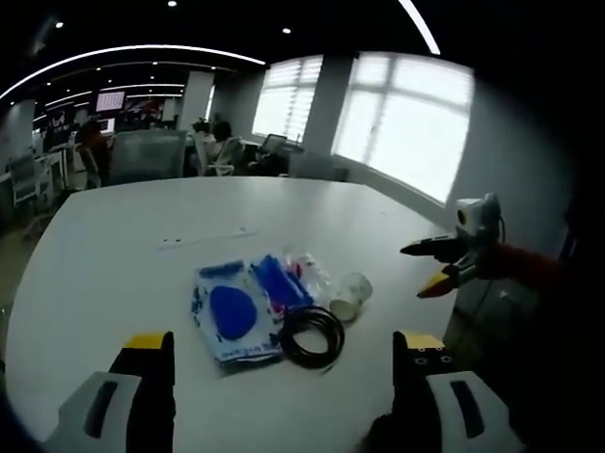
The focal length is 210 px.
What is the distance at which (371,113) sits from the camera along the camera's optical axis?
2.338 meters

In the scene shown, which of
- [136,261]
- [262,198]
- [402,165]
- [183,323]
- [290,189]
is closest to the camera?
[183,323]

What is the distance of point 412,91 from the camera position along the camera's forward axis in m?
1.825

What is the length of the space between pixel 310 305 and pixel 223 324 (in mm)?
160

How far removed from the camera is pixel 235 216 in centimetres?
61.9

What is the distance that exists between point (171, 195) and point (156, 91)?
5.861m

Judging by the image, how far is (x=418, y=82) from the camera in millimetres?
1727

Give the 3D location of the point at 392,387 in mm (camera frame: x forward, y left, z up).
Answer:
(233, -152, -261)

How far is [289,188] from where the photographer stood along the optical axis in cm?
96.3

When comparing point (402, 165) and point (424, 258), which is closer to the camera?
point (424, 258)

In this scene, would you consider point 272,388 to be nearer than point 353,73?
Yes

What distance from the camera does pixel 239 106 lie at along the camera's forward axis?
4541 millimetres

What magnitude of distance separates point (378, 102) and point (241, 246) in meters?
2.693

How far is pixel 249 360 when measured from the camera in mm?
239

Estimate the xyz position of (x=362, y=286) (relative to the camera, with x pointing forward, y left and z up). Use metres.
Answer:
(0.390, -0.122, -0.121)

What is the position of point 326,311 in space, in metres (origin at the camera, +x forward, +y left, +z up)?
(0.353, -0.045, -0.157)

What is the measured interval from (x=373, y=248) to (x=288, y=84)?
4005 millimetres

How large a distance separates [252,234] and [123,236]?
1.246 ft

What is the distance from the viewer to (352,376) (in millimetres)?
252

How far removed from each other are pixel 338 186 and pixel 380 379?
1081 millimetres

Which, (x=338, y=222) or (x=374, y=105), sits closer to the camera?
(x=338, y=222)

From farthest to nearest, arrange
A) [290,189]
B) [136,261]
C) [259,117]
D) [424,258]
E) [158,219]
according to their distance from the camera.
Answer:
1. [259,117]
2. [290,189]
3. [424,258]
4. [158,219]
5. [136,261]

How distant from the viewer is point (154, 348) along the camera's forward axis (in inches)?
2.54
